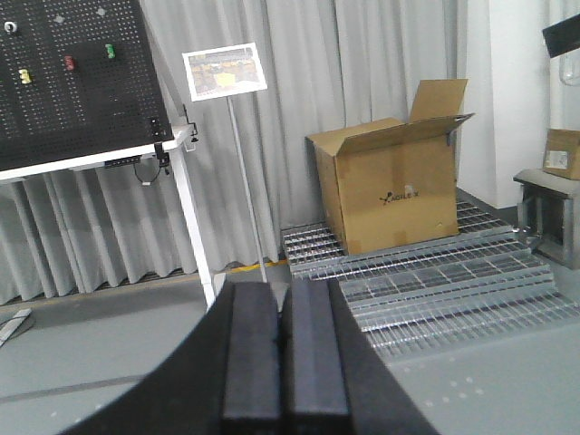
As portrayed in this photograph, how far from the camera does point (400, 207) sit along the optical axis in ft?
6.160

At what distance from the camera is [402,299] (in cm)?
172.5

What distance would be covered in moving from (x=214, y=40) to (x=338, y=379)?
7.503 feet

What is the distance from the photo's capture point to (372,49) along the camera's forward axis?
2.317 m

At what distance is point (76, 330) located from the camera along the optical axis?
7.016ft

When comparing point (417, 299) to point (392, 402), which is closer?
point (392, 402)

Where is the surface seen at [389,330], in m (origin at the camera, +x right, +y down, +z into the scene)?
(0.411, 0.503, 1.711)

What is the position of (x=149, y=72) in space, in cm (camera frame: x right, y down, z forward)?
(-45.0, -43.3, 155.2)

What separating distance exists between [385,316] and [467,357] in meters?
0.310

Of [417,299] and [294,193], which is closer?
[417,299]

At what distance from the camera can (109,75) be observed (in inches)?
61.05

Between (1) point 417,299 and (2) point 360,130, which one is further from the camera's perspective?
(2) point 360,130

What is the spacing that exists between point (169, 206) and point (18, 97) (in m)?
0.956

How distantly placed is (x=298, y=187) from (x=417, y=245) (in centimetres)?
81.6

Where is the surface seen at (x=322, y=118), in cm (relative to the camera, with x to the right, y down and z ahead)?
(22.4, -43.0, 242.5)

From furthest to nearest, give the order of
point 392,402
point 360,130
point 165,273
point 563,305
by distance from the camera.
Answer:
point 165,273, point 360,130, point 563,305, point 392,402

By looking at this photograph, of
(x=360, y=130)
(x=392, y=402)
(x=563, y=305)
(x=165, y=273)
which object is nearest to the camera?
(x=392, y=402)

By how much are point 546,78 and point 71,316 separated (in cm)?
265.1

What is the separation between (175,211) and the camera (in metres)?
2.377

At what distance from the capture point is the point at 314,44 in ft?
7.532

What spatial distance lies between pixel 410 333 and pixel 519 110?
1.333m

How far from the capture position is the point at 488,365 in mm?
1474

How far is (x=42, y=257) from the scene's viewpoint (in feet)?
7.928
